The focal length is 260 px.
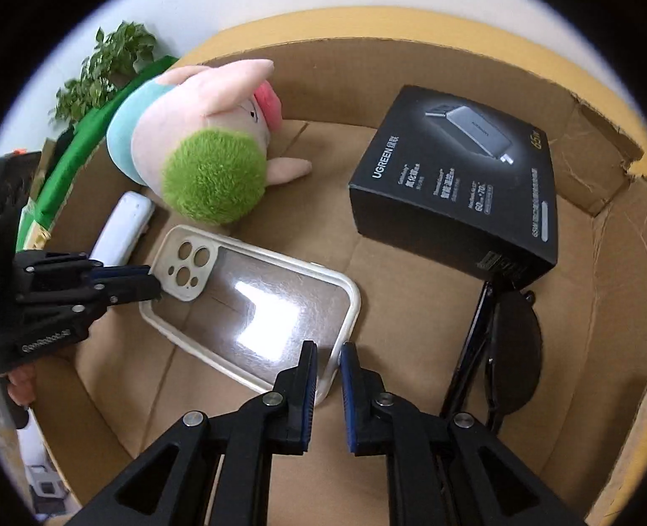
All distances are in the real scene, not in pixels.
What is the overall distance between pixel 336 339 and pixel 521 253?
0.336 feet

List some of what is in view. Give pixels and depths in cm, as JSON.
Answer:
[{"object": "box", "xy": [410, 65], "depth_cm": 13.5}]

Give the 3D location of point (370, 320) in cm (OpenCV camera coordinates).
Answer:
(2.5, 3.1, 13.5)

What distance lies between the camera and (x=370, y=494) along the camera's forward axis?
99 millimetres

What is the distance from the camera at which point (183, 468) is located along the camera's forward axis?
4.0 cm

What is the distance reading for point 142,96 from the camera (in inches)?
5.00

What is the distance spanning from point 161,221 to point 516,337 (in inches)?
10.74

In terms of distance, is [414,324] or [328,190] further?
[328,190]

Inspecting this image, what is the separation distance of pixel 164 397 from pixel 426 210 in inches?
8.04

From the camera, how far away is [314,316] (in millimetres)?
142

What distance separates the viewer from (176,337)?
154mm

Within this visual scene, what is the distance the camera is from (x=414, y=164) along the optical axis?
110 mm

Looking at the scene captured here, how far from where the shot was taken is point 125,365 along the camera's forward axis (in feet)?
0.532

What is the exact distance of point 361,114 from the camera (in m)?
0.191

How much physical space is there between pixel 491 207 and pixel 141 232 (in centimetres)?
25.1

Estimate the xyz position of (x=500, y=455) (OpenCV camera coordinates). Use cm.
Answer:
(4.6, 4.9, 4.1)

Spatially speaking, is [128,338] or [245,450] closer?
[245,450]
